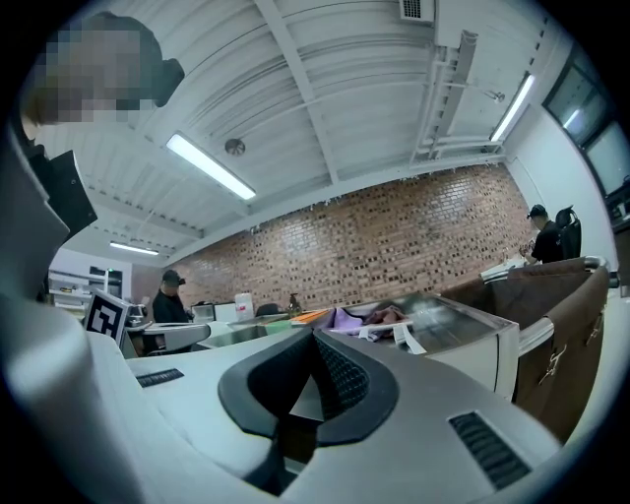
What distance separates pixel (274,287) from the camera? Round it. Don't use digits.

Three hundred two centimetres

Taking 500 centimetres as the threshold, is pixel (269,159) beyond it from the camera? Return a boolean.

False

From the camera, how far is pixel (302,192)? Round it. Don't use digits.

Three hundred twenty-five centimetres

Find the distance between pixel (358,196) and the camera. Round it. Don't use digits.

Two hundred seventy-seven centimetres

What distance separates pixel (201,215) from the camera? Round it. Don't use digits.

Three hundred fifty-seven centimetres

Checking: how far is pixel (349,163) from my camera right now? Round it. Don't use digits.

Two hundred seventy-five centimetres

Find the depth of pixel (195,256). Round it. Don't use digits.

Four hundred twenty centimetres

